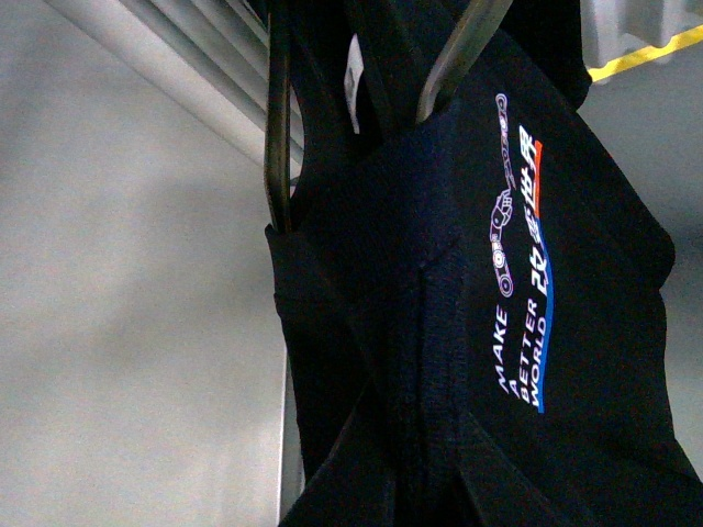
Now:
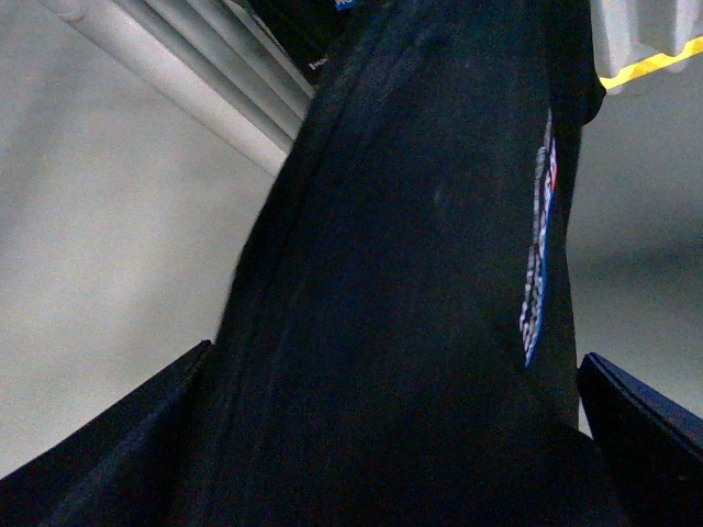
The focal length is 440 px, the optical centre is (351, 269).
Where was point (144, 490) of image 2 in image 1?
on the gripper
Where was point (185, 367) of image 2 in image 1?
on the gripper
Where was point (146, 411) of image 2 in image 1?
on the gripper
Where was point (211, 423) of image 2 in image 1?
on the gripper
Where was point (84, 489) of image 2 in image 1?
on the gripper
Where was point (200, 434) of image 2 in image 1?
on the gripper
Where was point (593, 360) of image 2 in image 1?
on the gripper
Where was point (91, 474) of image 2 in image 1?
on the gripper
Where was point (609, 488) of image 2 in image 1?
on the gripper
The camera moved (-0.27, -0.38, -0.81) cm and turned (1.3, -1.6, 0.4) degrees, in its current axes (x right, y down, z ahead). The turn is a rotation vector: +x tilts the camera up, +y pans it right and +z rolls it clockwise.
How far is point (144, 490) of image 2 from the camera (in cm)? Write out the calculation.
Match in image 1: it moves with the camera, so can't triangulate
Depth by eye ≈ 7.1 cm
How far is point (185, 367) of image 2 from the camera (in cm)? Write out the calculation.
Match in image 1: it moves with the camera, so can't triangulate
Depth by eye ≈ 8.4 cm
